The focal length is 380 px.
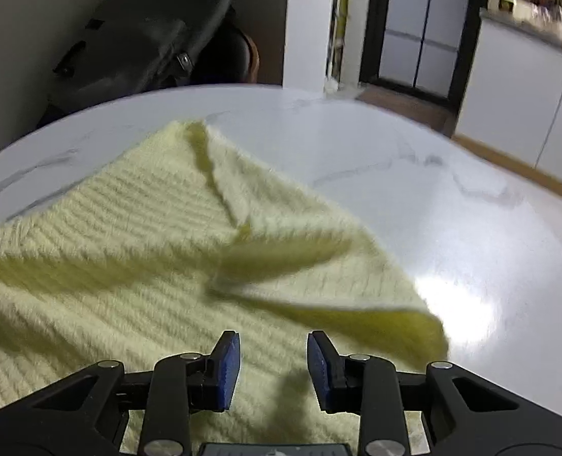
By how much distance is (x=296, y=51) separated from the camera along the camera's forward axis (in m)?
0.82

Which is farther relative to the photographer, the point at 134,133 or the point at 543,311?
the point at 134,133

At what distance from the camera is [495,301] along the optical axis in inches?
8.11

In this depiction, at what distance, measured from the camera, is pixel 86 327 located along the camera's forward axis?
146 millimetres

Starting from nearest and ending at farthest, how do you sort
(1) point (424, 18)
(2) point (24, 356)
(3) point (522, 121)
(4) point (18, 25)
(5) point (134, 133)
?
(2) point (24, 356)
(5) point (134, 133)
(4) point (18, 25)
(3) point (522, 121)
(1) point (424, 18)

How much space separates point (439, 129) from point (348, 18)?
3.074ft

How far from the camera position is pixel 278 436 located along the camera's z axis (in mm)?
126

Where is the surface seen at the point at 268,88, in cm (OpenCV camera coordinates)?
(-1.5, -17.1, 44.0)

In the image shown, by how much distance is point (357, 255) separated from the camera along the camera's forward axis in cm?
19.8

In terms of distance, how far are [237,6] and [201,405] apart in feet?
2.80

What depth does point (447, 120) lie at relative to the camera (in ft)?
7.02

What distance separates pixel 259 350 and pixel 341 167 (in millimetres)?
195

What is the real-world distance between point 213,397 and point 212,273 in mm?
117

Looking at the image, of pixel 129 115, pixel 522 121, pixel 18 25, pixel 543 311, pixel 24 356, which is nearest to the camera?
pixel 24 356

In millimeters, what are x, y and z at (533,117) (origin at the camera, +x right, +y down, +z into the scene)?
(1251, -570, 1511)

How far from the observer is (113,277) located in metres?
0.19

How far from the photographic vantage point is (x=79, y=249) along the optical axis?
197mm

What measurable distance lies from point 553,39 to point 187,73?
1.63m

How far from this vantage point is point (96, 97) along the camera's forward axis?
0.66m

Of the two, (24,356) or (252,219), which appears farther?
(252,219)

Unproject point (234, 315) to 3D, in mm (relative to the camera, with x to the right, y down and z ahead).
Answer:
(-21, 39, 165)

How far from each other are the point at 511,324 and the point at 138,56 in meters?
0.73
